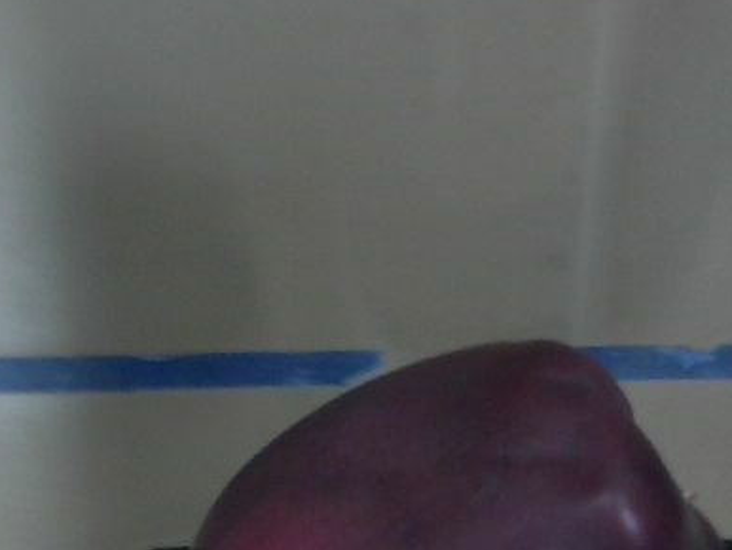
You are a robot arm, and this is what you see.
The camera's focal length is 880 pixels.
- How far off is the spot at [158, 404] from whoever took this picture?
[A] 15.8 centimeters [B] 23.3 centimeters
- [B]
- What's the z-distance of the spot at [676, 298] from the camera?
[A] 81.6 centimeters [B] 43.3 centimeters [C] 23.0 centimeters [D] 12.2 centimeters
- [C]
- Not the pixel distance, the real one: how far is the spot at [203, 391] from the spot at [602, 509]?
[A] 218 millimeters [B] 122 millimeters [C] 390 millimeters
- [B]
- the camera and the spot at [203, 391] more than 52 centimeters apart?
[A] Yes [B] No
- [B]
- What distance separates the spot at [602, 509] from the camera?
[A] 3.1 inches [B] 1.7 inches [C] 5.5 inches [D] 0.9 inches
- [C]
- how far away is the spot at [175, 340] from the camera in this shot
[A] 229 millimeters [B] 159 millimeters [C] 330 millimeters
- [A]
